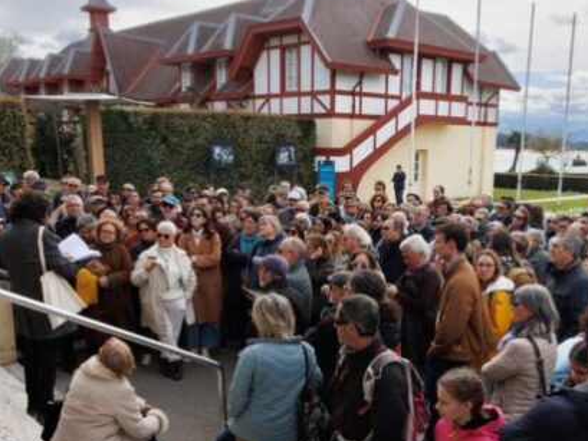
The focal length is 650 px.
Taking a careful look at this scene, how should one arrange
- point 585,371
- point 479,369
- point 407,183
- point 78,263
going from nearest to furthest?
point 585,371 < point 479,369 < point 78,263 < point 407,183

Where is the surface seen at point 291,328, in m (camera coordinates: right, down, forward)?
(-0.01, 0.73, 4.32)

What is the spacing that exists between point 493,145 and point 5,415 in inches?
1154

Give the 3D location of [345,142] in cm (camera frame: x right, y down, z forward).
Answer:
(211, -291, 2564)

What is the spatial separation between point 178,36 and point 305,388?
3711cm

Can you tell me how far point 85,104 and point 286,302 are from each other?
565 inches

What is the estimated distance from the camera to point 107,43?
38.4 metres

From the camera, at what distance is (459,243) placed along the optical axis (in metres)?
5.59

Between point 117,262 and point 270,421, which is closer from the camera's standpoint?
point 270,421

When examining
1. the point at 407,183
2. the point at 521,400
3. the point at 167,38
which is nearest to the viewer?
the point at 521,400

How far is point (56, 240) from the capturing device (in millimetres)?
6063

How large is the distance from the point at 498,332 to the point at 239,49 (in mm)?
25445

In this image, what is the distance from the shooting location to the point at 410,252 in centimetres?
602

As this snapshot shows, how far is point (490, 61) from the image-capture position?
107 feet

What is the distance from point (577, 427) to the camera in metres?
2.21

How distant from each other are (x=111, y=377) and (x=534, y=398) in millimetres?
2829

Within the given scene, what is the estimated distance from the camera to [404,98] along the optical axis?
2716 cm

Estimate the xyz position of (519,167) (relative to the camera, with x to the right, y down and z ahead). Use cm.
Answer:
(945, -217, 2659)

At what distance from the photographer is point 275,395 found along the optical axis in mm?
4222

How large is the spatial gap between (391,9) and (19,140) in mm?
17602

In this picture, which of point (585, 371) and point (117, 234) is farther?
point (117, 234)

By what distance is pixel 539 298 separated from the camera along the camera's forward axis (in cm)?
414

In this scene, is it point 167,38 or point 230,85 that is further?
point 167,38
